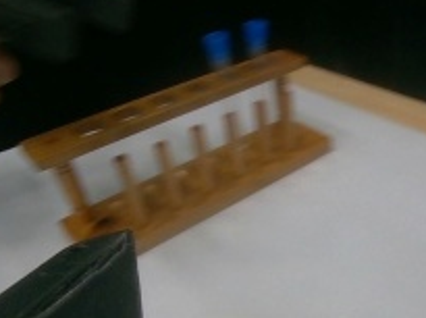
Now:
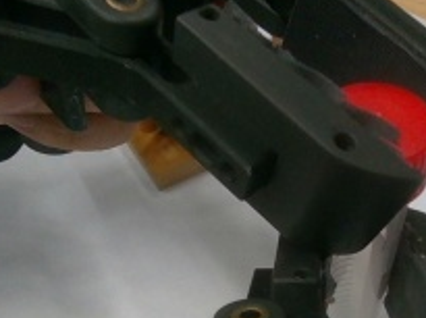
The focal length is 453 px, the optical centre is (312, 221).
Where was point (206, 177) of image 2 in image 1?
[143, 260]
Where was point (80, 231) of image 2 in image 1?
out of view
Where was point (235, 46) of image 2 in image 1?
moved
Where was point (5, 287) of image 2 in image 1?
out of view
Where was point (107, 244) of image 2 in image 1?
out of view
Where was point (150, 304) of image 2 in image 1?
out of view
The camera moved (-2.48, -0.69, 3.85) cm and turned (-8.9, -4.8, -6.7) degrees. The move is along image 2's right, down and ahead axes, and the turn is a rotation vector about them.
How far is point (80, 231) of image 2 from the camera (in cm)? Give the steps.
In image 1: out of view, so can't triangulate
Estimated depth ≈ 27.7 cm
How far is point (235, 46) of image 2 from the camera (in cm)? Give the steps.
In image 1: it moved, so can't triangulate
Estimated depth ≈ 8.1 cm
